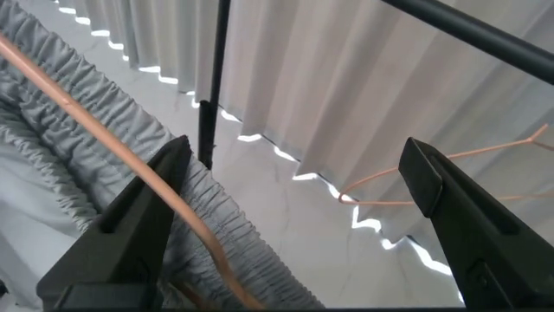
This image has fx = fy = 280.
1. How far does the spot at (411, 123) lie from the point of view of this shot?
1.03 metres.
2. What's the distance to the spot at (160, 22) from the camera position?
1.45 metres.
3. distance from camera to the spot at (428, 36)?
0.85 metres.
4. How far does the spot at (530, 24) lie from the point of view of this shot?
0.71 metres.
